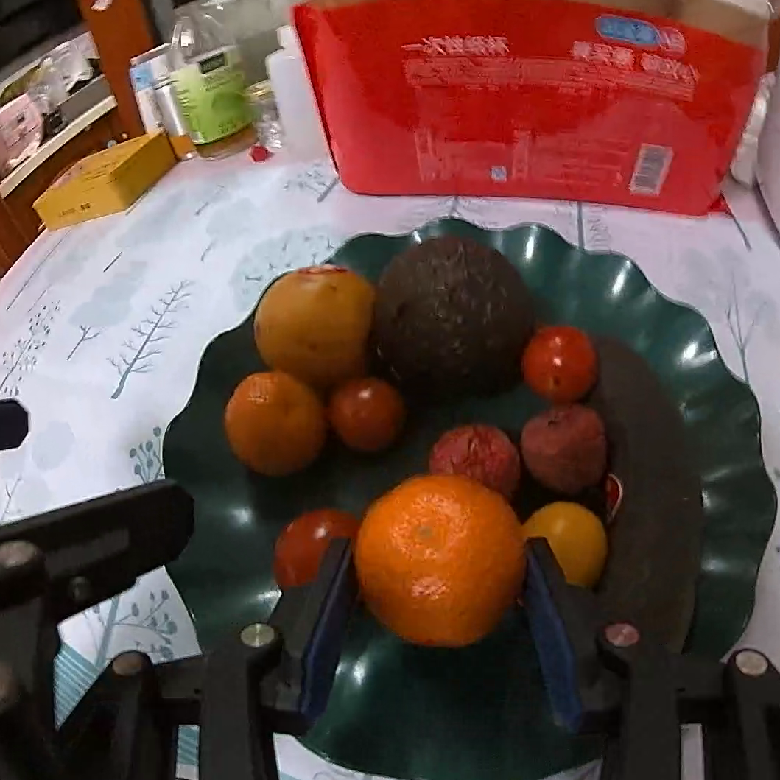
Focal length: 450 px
To slide the yellow-orange fruit located at (311, 326) until it touches the avocado, which way, right or left, must the yellow-orange fruit located at (311, 326) be pushed as seen in the image?
Options: left | right
right
If the arm drove the camera straight at either of the bright mandarin located at (440, 558) or the avocado at the same speed, which would leave more time to stop before impact?
Options: the avocado | the bright mandarin
the avocado
In the OpenGL convention, where the camera looks down the negative z axis, which object has a z value nearer to zero, the bright mandarin located at (440, 558) or the yellow-orange fruit located at (311, 326)?
Options: the bright mandarin | the yellow-orange fruit
the bright mandarin
If the gripper were lined up over the small mandarin located at (274, 422) but meant to reach the avocado, which way should it shift in the image, left or right?
Options: left | right
right
